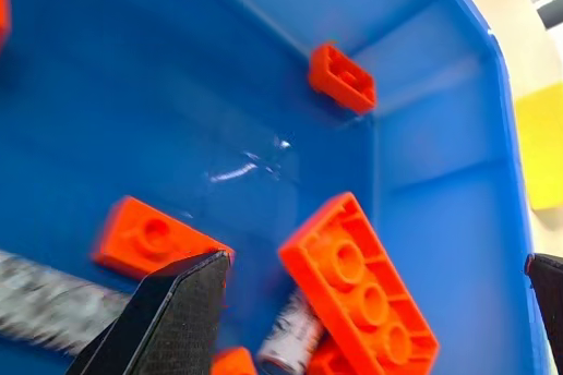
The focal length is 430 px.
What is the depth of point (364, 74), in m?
0.204
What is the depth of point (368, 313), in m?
0.140
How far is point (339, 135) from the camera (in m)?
0.211
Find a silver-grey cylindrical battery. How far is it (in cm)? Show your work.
Pixel: (287, 349)
Edge pixels: (274, 327), (314, 349)
Span in the image = sqrt((314 - 274)^2 + (349 - 327)^2) = 46 px
True span: about 1.5 cm
Distance from the camera = focal length * true span / span in the image = 430 * 1.5 / 46 = 14.0 cm
